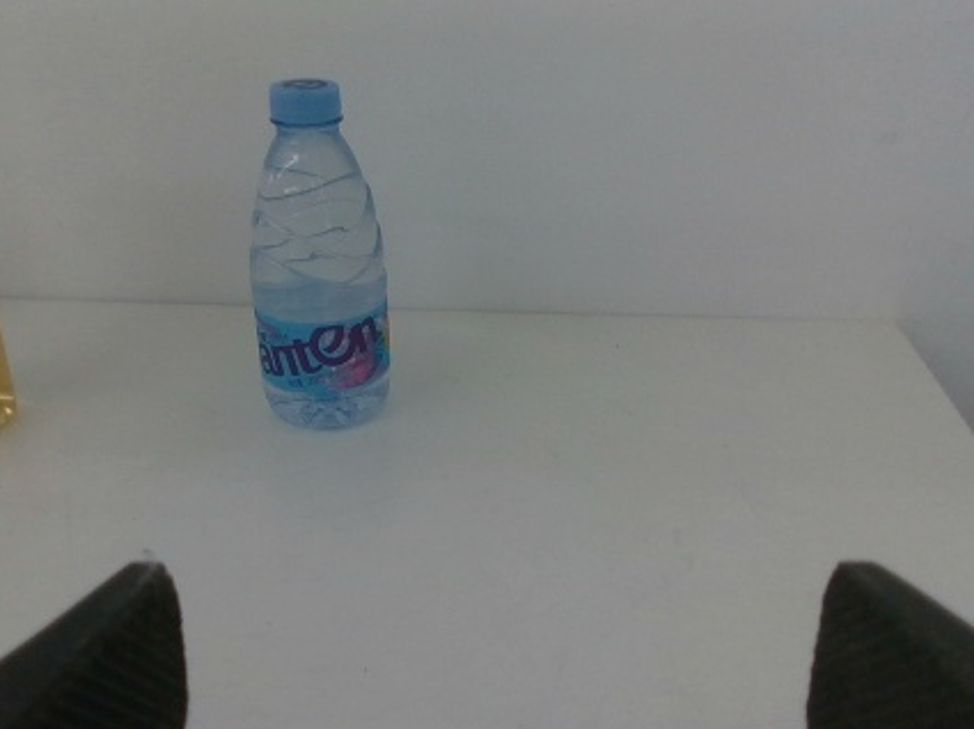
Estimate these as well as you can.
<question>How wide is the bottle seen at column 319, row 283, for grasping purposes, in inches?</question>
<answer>Approximately 2.4 inches.</answer>
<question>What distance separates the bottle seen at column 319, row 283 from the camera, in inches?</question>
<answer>The bottle seen at column 319, row 283 sits about 19.0 inches away.</answer>
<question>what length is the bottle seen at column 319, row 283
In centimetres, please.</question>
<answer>Best guess, 16.6 centimetres.</answer>
